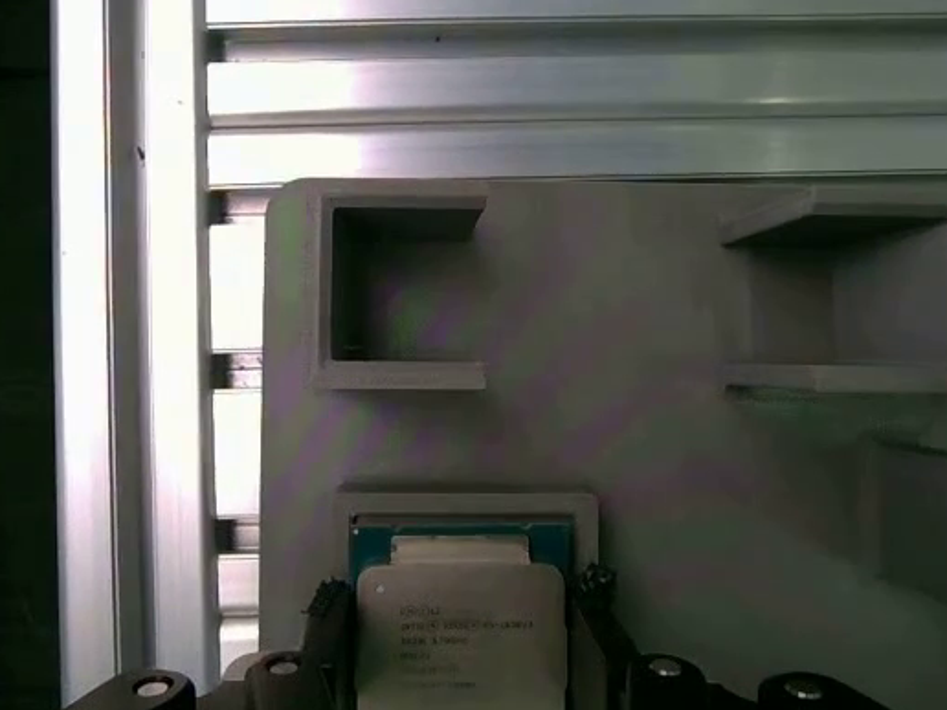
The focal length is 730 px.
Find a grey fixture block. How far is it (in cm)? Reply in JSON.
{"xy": [867, 279], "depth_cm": 15.9}
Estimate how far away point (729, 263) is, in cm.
17.3
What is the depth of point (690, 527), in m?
0.171
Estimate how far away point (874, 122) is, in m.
0.181
